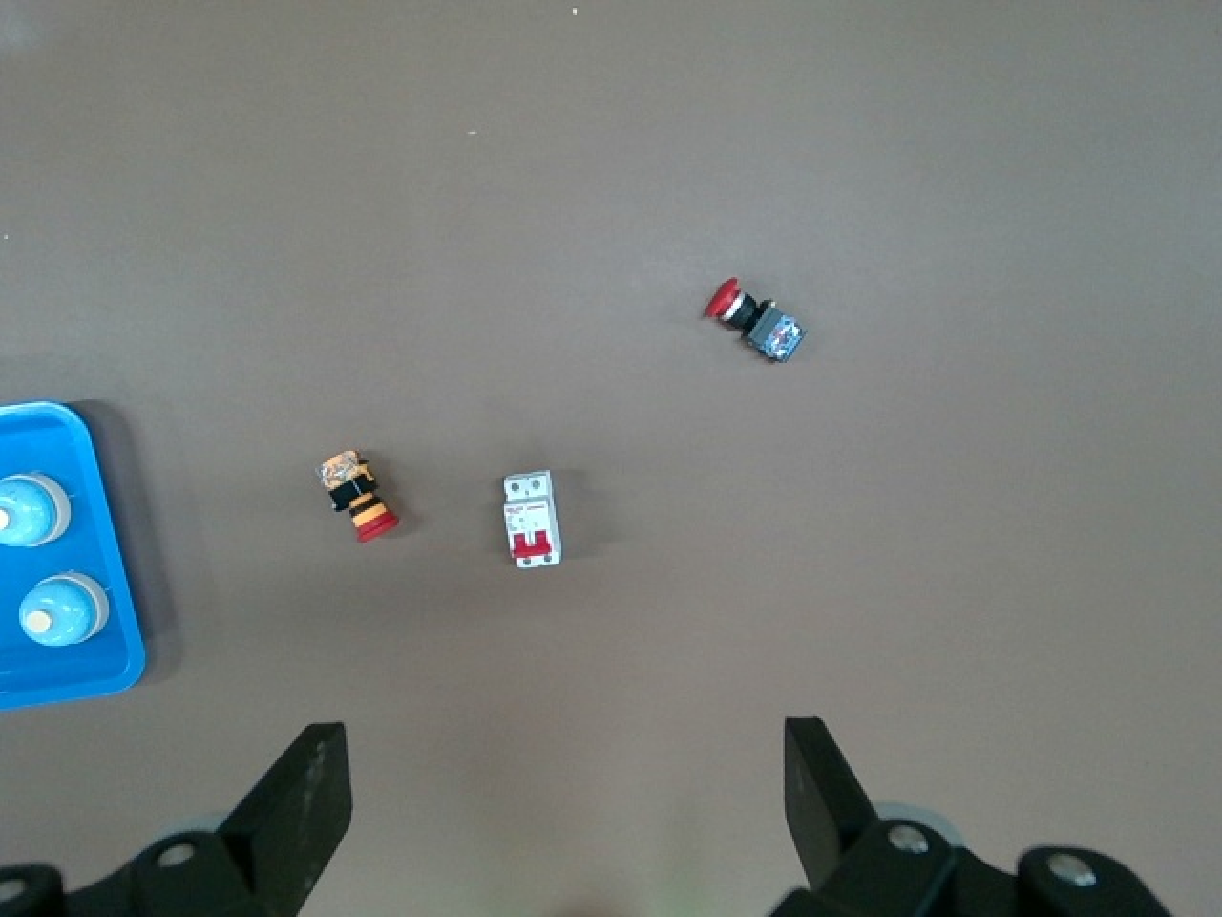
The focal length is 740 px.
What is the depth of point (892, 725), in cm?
69.6
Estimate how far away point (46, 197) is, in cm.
61.8
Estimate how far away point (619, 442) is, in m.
0.655
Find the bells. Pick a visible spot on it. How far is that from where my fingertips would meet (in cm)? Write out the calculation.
Where the fingertips would meet: at (566, 730), depth ~ 16.4 cm
Bells: at (29, 512), depth ~ 62.2 cm
Ahead = object depth - fingertip depth = 62.2 - 16.4 = 45.8 cm
Right of the fingertips ~ -48.7 cm
Down from the fingertips ~ -1.6 cm
Straight-line distance = sqrt(ahead**2 + right**2 + down**2) = sqrt(45.8**2 + (-48.7)**2 + (-1.6)**2) = 66.9 cm
